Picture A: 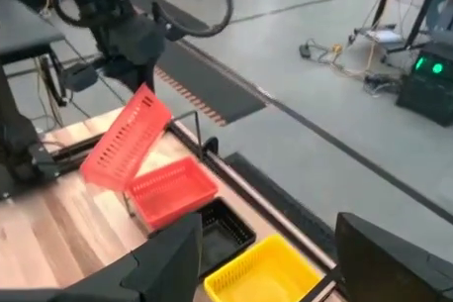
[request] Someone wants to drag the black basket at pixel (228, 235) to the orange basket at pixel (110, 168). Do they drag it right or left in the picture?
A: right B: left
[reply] B: left
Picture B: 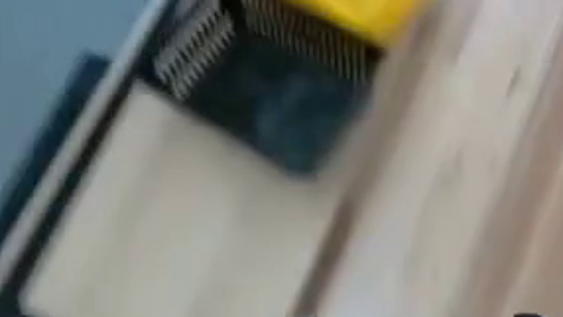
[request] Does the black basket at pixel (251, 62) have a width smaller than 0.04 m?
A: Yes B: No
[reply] B: No
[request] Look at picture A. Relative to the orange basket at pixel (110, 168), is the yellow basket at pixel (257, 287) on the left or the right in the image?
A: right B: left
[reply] A: right
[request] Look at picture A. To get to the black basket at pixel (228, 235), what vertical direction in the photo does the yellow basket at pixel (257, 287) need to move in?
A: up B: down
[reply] A: up
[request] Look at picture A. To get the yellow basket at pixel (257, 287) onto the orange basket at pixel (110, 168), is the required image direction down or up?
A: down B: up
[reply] B: up
